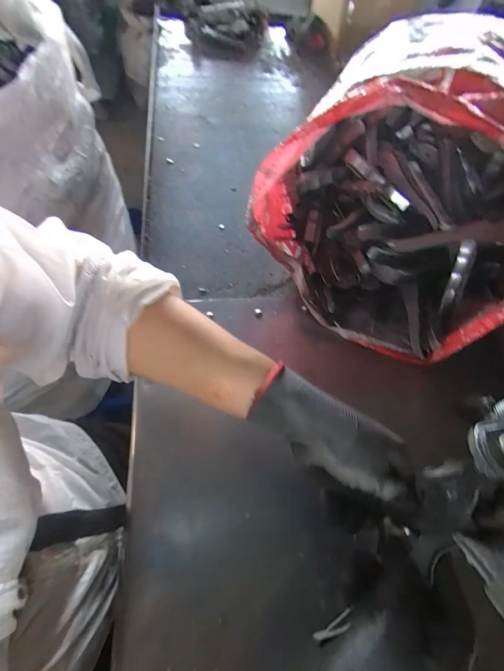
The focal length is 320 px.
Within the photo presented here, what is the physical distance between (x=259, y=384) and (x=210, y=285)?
0.277 m

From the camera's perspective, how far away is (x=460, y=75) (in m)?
0.261

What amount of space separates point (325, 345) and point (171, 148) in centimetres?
53.9

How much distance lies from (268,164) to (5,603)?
37.3 centimetres

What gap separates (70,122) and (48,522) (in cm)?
71.5

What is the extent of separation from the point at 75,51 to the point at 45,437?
3.785 feet

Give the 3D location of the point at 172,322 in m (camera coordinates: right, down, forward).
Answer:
(-0.060, -0.010, 0.246)

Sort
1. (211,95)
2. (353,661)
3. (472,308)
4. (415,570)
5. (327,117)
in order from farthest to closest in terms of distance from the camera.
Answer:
(211,95) > (472,308) > (327,117) > (415,570) > (353,661)

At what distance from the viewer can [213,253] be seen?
512 mm

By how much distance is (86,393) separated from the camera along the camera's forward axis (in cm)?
97.8

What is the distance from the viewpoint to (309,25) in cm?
91.6

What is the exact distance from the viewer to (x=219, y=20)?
1.056m

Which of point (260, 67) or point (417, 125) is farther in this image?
point (260, 67)

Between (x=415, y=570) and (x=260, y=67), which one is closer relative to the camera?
(x=415, y=570)

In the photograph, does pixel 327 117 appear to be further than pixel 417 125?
No

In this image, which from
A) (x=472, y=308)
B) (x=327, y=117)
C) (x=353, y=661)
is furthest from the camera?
(x=472, y=308)

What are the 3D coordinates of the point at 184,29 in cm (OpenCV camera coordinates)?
(-22.7, -103.7, 111.2)

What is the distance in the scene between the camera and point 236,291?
47.7 centimetres

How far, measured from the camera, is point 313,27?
0.913 m

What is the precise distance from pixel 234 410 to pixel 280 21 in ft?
4.846

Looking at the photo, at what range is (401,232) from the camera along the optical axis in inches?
15.36

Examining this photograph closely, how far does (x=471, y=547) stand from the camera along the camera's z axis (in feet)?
0.635

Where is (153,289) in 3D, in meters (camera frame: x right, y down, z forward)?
(-0.073, -0.035, 0.245)
